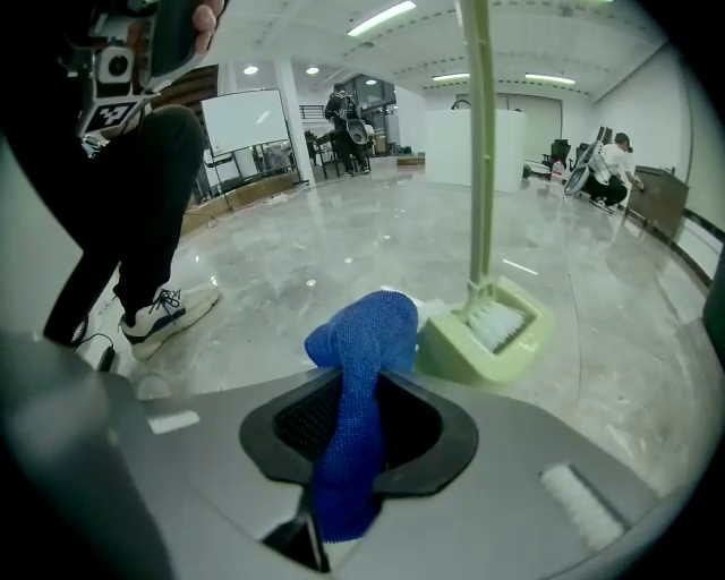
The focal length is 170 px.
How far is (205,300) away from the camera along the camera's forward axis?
34.6 cm

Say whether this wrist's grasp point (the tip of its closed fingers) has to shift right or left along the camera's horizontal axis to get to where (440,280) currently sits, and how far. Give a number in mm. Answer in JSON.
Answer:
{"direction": "right", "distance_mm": 148}

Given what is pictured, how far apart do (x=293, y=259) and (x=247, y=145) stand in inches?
107.26

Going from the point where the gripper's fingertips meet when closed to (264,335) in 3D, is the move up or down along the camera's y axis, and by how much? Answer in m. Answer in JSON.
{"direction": "down", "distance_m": 0.036}

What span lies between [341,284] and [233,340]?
0.226m

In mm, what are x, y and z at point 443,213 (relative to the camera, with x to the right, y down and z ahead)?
(305, -266, 599)

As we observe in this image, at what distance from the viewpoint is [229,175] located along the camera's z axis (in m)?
2.474

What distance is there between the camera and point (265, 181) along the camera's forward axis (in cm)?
241.6

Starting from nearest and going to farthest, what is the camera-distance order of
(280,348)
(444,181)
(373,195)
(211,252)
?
(280,348) < (211,252) < (373,195) < (444,181)

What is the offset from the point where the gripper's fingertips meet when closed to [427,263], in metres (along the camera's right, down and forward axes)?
(0.142, -0.094, 0.245)

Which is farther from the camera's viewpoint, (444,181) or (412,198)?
(444,181)

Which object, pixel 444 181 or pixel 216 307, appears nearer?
pixel 216 307

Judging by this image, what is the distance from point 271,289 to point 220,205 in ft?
9.834

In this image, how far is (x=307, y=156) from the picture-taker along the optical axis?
8.630ft

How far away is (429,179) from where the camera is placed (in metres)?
1.247

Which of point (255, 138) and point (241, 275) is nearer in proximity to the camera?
point (241, 275)

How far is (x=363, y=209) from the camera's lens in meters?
0.775

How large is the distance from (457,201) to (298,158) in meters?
3.017

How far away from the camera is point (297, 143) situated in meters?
2.387

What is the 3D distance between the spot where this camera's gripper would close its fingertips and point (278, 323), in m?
0.220

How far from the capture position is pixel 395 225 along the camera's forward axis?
541 millimetres

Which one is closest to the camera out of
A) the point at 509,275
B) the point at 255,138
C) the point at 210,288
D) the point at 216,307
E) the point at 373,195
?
the point at 509,275

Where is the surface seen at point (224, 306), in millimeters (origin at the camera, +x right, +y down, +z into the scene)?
(-326, 56, 333)

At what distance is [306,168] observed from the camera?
2.706 meters

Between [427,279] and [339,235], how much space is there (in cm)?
34.7

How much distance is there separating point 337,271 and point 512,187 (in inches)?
52.28

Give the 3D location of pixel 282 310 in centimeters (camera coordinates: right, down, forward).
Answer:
(-15.1, 5.3, 29.7)
